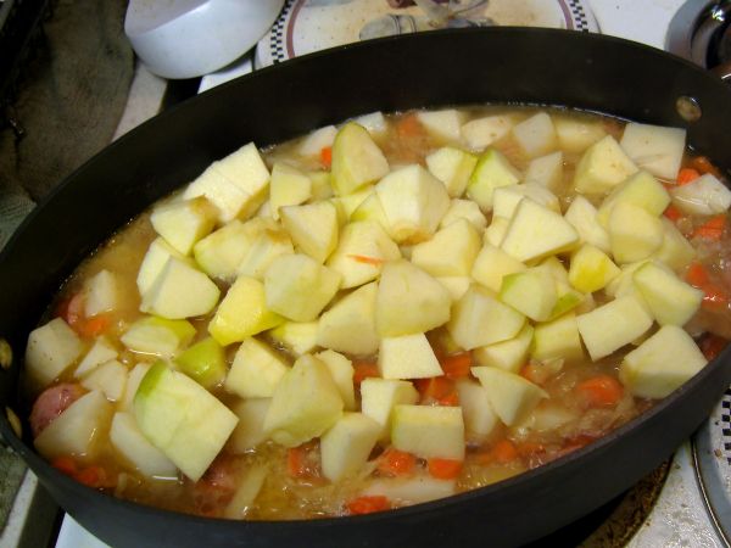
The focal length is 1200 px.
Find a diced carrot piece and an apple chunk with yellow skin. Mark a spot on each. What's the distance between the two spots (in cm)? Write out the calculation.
Diced carrot piece: at (368, 504), depth ≈ 42.4 cm
Apple chunk with yellow skin: at (303, 403), depth ≈ 42.4 cm
Gap in the image plane ≈ 4.2 cm
Depth gap = 42.4 - 42.4 = 0.0 cm
Total distance = sqrt(gap in the image plane^2 + depth gap^2) = sqrt(4.2^2 + 0.0^2) = 4.2 cm
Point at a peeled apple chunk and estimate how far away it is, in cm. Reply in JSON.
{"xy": [182, 419], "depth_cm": 42.8}
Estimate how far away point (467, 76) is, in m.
0.556
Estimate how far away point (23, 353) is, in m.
0.481
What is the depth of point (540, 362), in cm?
46.3
